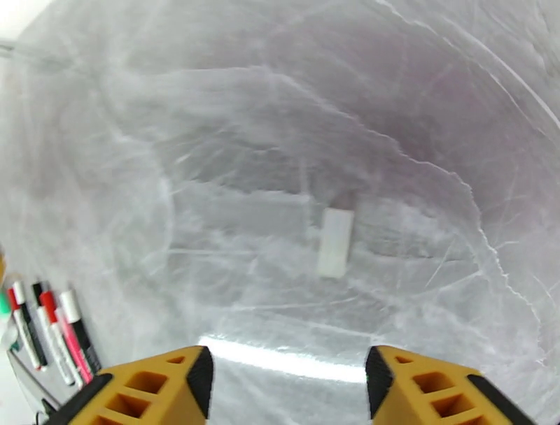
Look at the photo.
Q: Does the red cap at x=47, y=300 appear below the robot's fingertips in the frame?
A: No.
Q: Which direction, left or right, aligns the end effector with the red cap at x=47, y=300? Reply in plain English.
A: left
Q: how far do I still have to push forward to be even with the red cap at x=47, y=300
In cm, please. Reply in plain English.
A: Around 11.2 cm forward.
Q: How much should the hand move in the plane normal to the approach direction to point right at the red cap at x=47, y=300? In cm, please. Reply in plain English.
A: Shift 28.3 cm left and 11.5 cm down.
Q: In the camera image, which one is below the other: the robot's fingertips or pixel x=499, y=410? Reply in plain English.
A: In the camera image, pixel x=499, y=410 is below the robot's fingertips.
